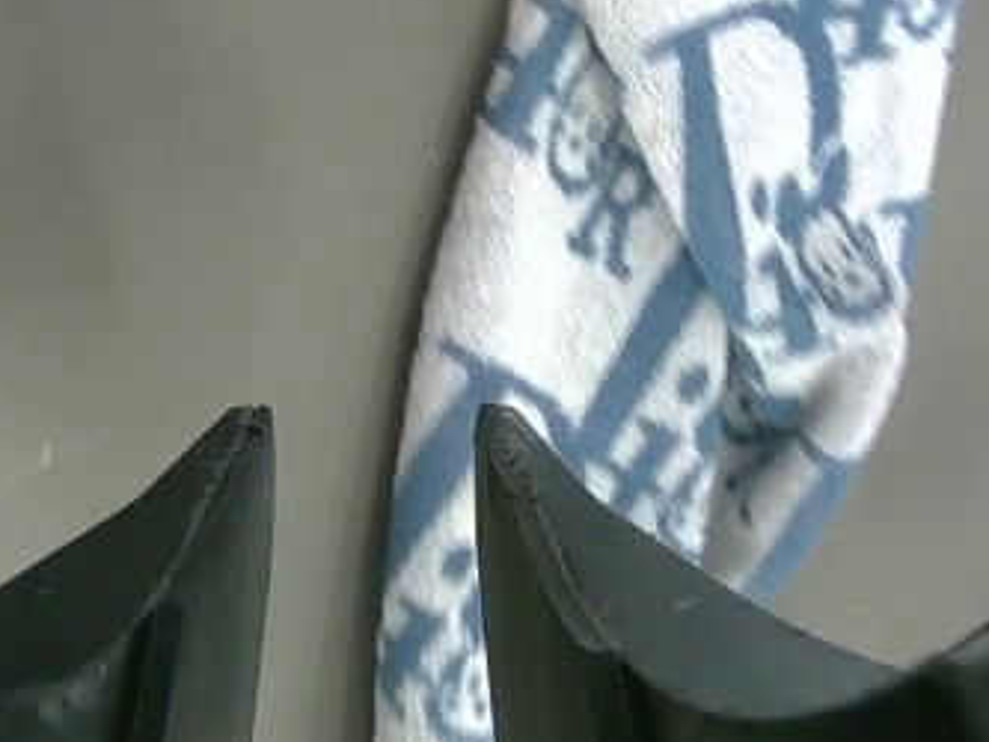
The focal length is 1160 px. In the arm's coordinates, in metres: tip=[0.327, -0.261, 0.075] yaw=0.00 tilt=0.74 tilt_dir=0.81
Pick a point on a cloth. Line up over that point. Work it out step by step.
Cloth: pixel (681, 241)
Going straight down, the gripper lands at: (189, 297)
Gap right in the picture ≈ 0.100 m
Gap up in the picture ≈ -0.004 m
Picture right, in the arm's axes = (cos(yaw), sin(yaw)) = (cos(0.00), sin(0.00)) = (1.000, 0.000)
Picture up, in the arm's axes = (-sin(yaw), cos(yaw)) = (0.000, 1.000)
Move = gap right · picture right + gap up · picture up = 0.100 · (1.000, 0.000) + (-0.004) · (0.000, 1.000) = (0.100, -0.004) m
New position = tip + move = (0.327, -0.261) + (0.100, -0.004) = (0.427, -0.265) m
Length of the move = √(0.100² + (-0.004)²) = 0.100 m
Lined up to begin with (within 0.02 m)? 0.100 ≥ 0.02, so no
